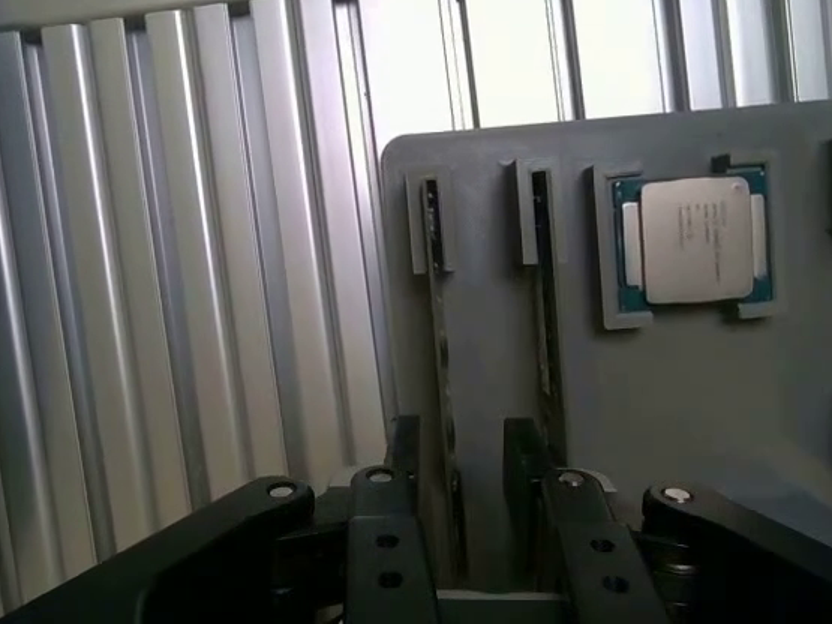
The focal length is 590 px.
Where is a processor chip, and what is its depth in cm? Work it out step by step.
Pixel: (694, 219)
Opposite edges: (695, 179), (701, 302)
Apparent span = √((701 − 695)² + (302 − 179)²) = 123 px
Physical span ≈ 4.2 cm
Distance from the camera = focal length × physical span / apparent span = 590 × 4.2 / 123 = 20.1 cm
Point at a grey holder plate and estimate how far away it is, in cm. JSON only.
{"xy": [708, 398], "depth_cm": 21.6}
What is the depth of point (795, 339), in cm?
21.5
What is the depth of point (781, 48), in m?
0.221
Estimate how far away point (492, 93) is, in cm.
22.2
